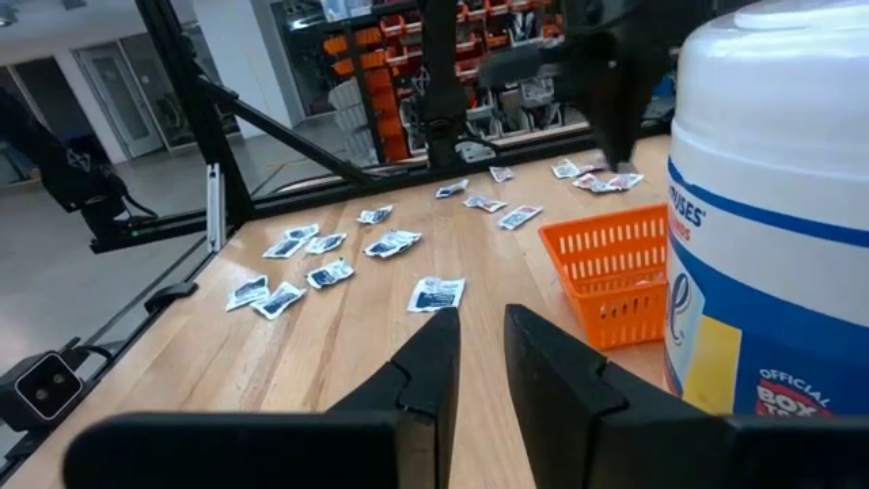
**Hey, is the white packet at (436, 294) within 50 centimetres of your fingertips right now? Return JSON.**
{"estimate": true}

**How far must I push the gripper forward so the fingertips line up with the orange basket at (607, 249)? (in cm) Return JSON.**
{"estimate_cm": 26}

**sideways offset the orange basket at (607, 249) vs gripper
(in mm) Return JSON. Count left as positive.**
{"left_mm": -138}

